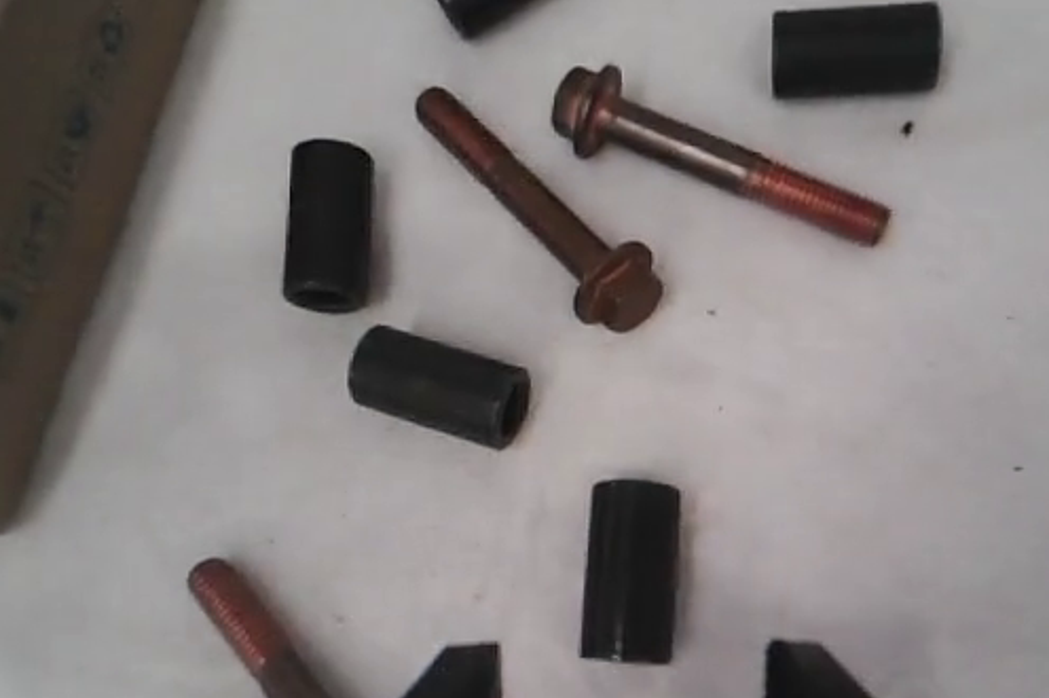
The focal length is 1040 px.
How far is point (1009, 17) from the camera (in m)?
0.227
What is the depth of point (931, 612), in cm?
20.3
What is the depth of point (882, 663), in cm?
20.2
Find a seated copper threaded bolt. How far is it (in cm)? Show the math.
Location: (591, 113)
Edge pixels: (559, 91), (829, 232)
Apparent size = √((829 - 559)² + (232 - 91)²) = 305 px
True size ≈ 6.6 cm
Distance from the camera = focal length · true size / apparent size = 1040 · 6.6 / 305 = 22.5 cm
